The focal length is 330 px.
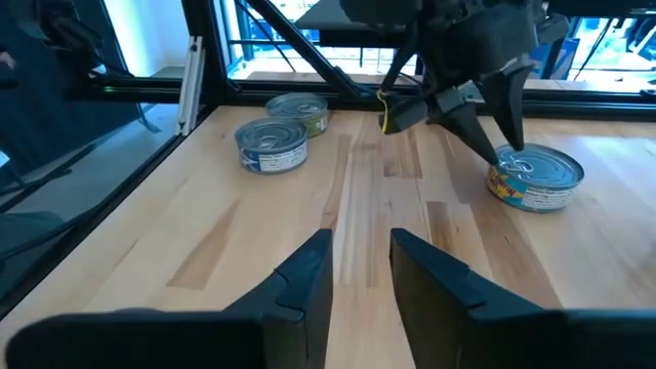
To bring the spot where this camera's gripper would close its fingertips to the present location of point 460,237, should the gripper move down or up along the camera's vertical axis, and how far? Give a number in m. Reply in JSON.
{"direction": "down", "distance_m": 0.028}

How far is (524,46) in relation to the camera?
23.9 cm

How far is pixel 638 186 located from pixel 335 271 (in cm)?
34.9

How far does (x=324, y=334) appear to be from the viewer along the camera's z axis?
8.2 centimetres

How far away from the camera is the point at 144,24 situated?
2632mm

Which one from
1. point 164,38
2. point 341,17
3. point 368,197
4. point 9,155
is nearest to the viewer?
point 368,197

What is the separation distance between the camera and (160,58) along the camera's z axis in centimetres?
282.5

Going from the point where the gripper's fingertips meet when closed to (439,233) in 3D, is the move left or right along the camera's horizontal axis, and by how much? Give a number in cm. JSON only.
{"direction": "right", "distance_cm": 8.5}

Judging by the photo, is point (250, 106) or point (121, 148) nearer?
point (121, 148)

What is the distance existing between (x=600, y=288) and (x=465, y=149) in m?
0.218

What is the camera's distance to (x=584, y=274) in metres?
0.265

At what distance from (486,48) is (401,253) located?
0.208 m

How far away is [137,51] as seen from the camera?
263.8 centimetres

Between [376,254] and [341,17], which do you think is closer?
[376,254]

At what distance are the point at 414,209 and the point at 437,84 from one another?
120mm

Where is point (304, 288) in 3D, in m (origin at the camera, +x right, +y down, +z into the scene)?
(-0.006, 0.020, 0.066)

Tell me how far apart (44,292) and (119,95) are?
419 millimetres

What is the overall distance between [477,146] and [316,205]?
16.6cm

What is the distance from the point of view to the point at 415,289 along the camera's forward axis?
0.267 ft

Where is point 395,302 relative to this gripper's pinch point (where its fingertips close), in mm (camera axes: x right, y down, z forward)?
(34, 68, 136)

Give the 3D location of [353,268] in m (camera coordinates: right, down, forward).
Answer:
(0.015, 0.068, 0.273)

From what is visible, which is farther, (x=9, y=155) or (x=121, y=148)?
(x=9, y=155)

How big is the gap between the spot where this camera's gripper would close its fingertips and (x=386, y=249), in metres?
0.186

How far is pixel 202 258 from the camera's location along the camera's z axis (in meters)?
0.280

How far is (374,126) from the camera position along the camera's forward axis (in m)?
0.484

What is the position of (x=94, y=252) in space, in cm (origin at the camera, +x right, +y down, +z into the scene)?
(-20.8, 5.8, 28.5)

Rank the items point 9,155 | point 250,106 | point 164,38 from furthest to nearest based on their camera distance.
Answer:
point 164,38, point 9,155, point 250,106
